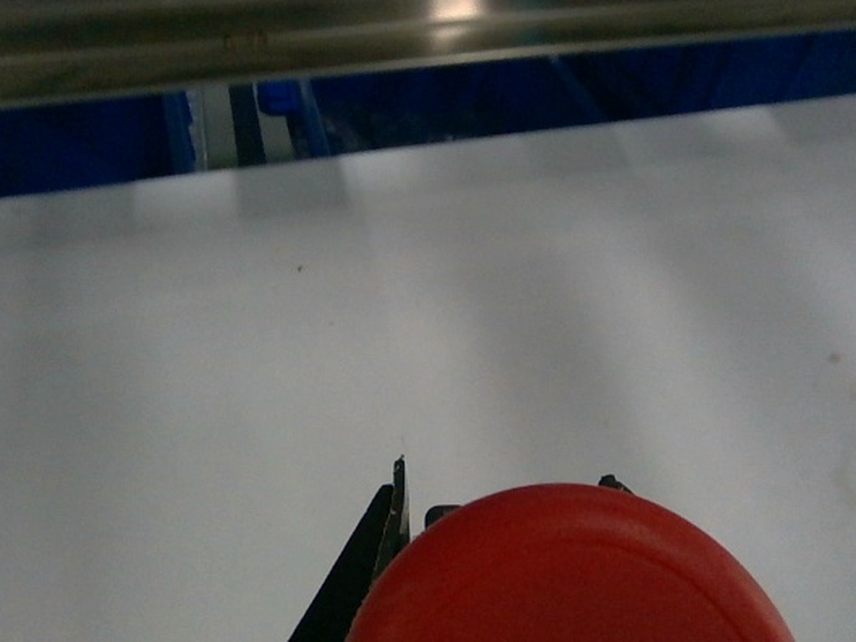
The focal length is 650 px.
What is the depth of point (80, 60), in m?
0.236
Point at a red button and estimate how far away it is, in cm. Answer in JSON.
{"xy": [575, 608], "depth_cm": 5.7}
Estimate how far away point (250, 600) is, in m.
0.232
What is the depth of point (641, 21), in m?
0.283
